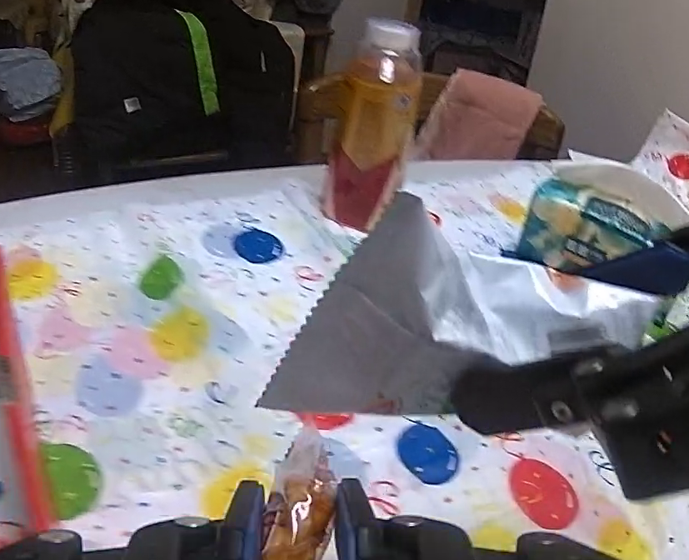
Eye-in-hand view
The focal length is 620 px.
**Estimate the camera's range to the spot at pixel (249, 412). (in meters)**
I'd estimate 0.351 meters.

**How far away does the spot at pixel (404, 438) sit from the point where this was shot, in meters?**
About 0.354 meters from the camera.

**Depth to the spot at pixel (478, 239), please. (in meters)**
Around 0.573 meters.

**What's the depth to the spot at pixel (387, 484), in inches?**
Its depth is about 12.8 inches.

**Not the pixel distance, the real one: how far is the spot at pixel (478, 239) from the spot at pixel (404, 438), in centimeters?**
I get 27.0 centimeters.

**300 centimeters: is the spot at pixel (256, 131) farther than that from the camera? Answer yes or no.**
No

